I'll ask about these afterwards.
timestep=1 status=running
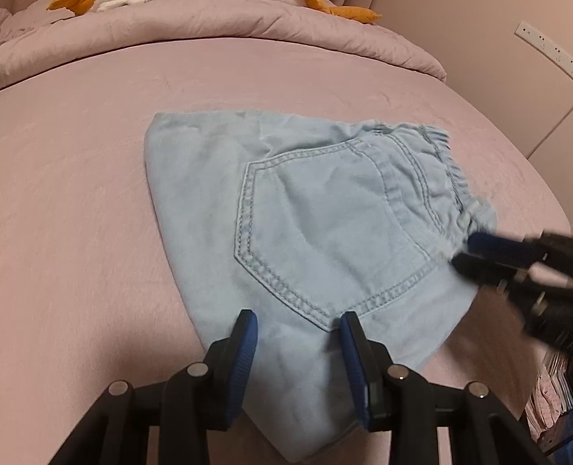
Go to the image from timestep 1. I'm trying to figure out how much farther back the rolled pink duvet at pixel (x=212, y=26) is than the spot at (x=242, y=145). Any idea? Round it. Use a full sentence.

Depth-wise, the rolled pink duvet at pixel (x=212, y=26) exceeds the spot at (x=242, y=145) by 8 in.

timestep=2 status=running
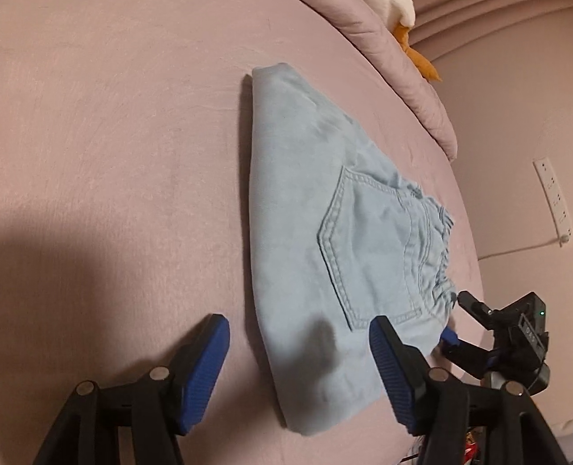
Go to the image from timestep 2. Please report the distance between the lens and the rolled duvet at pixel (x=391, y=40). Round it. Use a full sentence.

The rolled duvet at pixel (x=391, y=40) appears at a camera distance of 19 in.

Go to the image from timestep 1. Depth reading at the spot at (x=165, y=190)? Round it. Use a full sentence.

The spot at (x=165, y=190) appears at a camera distance of 6 in.

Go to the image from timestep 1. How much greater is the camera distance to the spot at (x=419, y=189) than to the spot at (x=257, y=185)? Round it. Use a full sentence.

With the spot at (x=257, y=185) set to zero depth, the spot at (x=419, y=189) sits at 1 in.

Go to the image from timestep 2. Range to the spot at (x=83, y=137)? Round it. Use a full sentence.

The range from the camera to the spot at (x=83, y=137) is 3 in.

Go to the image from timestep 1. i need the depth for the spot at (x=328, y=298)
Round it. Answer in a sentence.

The camera's distance to the spot at (x=328, y=298) comes out to 5 in.

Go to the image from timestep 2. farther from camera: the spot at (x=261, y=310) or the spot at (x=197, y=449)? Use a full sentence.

For the spot at (x=261, y=310) versus the spot at (x=197, y=449), the deeper object is the spot at (x=261, y=310).

